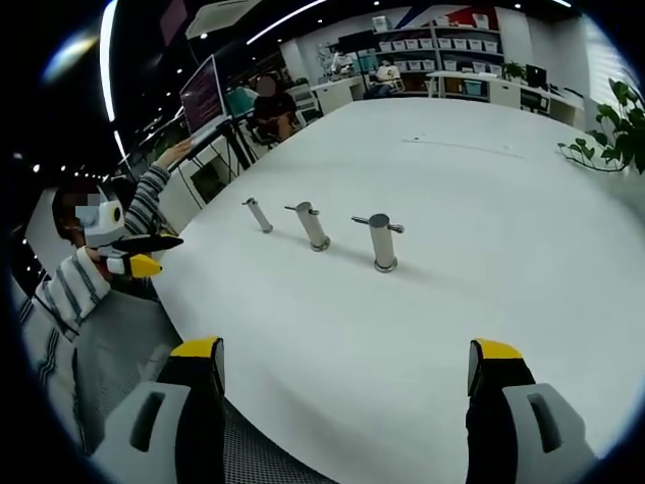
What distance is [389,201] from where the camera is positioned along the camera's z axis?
1.004 feet

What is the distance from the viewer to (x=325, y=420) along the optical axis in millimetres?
138

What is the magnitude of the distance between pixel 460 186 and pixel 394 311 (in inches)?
8.95

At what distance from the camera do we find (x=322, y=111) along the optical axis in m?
3.152

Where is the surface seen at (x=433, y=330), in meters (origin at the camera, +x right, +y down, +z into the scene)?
(0.099, 0.080, 0.164)

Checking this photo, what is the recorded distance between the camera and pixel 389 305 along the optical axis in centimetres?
19.8

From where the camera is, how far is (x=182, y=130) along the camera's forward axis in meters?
3.919

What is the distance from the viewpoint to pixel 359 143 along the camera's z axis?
50.0 cm

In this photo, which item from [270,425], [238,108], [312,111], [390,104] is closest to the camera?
[270,425]

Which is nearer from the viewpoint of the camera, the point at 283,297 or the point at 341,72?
the point at 283,297

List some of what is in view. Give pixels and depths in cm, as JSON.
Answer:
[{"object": "row runs", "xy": [258, 214], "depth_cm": 32.5}]

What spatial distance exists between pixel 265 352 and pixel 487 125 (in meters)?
0.734

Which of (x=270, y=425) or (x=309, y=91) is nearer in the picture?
(x=270, y=425)

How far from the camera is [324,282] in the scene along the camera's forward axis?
24.3 centimetres

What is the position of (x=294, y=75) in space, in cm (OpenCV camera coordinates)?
(-81.4, -446.4, 452.3)

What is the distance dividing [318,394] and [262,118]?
2.466 metres

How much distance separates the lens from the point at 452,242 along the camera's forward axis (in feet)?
0.721
